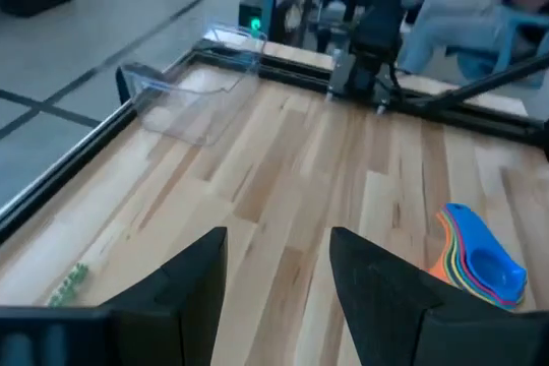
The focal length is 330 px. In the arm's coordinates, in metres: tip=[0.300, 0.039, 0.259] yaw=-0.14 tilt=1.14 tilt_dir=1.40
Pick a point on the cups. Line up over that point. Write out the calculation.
Cups: pixel (480, 265)
Spot straight below the gripper: below the picture
Gap right in the picture ≈ 0.242 m
Gap up in the picture ≈ 0.123 m
Picture right, in the arm's axes = (cos(yaw), sin(yaw)) = (cos(-0.14), sin(-0.14)) = (0.990, -0.140)
Picture up, in the arm's axes = (-sin(yaw), cos(yaw)) = (0.140, 0.990)
Move = gap right × picture right + gap up × picture up = 0.242 × (0.990, -0.140) + 0.123 × (0.140, 0.990) = (0.257, 0.088) m
New position = tip + move = (0.300, 0.039) + (0.257, 0.088) = (0.557, 0.127) m
Length of the move = √(0.257² + 0.088²) = 0.272 m
Lined up before the move (within 0.02 m)? 0.272 ≥ 0.02, so no
